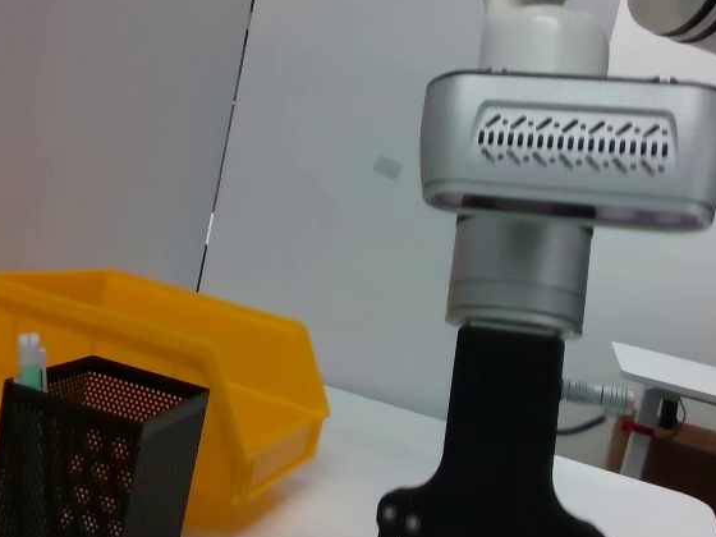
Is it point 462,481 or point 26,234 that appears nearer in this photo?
point 462,481

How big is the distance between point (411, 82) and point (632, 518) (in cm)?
49.5

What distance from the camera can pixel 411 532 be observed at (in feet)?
1.019

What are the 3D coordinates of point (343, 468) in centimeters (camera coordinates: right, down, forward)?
(-1.2, 16.8, 64.9)

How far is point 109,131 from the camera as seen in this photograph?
71.8 cm

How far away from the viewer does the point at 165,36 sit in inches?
30.29

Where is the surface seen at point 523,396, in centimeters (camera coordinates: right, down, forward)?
(6.3, 4.9, 30.0)

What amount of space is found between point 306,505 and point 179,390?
19.5 cm

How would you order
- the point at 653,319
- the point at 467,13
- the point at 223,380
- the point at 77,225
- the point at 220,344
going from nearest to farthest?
1. the point at 223,380
2. the point at 220,344
3. the point at 77,225
4. the point at 467,13
5. the point at 653,319

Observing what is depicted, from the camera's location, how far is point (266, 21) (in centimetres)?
90.9

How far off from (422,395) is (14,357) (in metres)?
0.489

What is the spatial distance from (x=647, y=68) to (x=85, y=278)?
2479 mm

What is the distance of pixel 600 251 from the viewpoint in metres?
2.740

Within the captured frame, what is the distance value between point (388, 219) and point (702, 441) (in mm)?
1984

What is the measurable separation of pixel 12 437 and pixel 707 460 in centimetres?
239.0

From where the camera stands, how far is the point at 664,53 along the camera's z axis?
2.657 meters

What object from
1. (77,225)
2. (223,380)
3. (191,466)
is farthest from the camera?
(77,225)

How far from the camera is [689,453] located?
236.7cm

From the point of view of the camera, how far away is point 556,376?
30.1 centimetres

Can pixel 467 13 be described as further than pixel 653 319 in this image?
No

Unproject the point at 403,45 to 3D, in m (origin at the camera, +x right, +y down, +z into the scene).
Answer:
(0.050, -0.246, 0.868)

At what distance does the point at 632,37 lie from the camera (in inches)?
105.45

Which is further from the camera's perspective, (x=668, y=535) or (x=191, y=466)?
(x=668, y=535)
